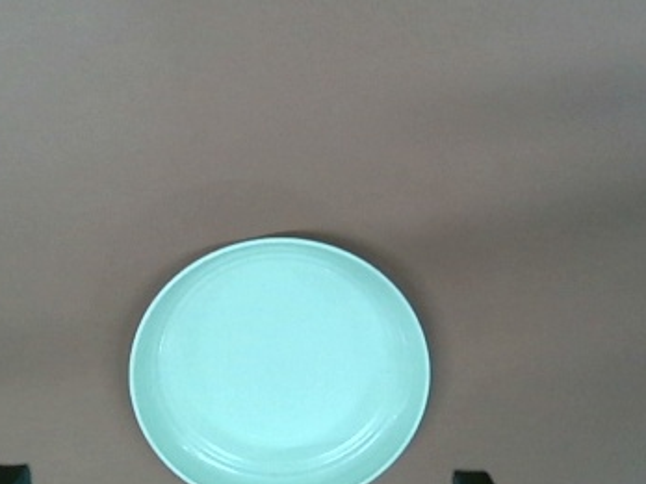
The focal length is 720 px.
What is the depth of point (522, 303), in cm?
49.1
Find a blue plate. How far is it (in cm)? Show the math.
Position in the image: (281, 375)
Opposite edges: (130, 373), (427, 373)
Apparent size = 427 - 130 = 297 px
True size ≈ 19.7 cm
Depth = focal length × true size / apparent size = 720 × 19.7 / 297 = 47.8 cm
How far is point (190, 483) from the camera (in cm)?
49.2
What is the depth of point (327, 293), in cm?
48.2
